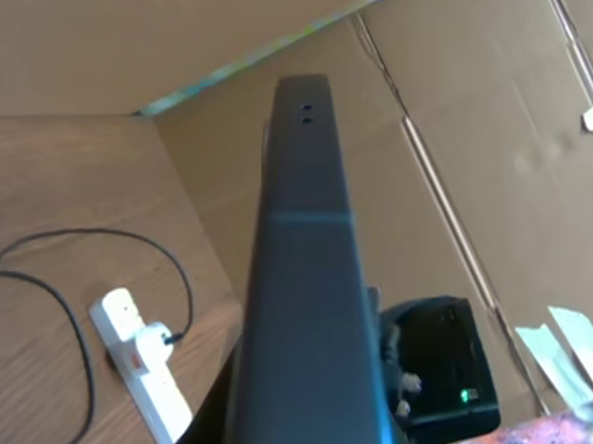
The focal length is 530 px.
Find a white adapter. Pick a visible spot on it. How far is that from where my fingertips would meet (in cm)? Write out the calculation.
Where the fingertips would meet: at (299, 360), depth ≈ 9.5 cm
White adapter: at (134, 340), depth ≈ 63.3 cm
Forward = object depth - fingertip depth = 63.3 - 9.5 = 53.8 cm
Right of the fingertips ≈ -20.3 cm
Down from the fingertips ≈ 16.7 cm
Total distance = sqrt(forward^2 + right^2 + down^2) = sqrt(53.8^2 + (-20.3)^2 + 16.7^2) = 59.9 cm
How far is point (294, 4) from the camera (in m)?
0.782
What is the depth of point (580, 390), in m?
0.938
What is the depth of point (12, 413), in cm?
49.2
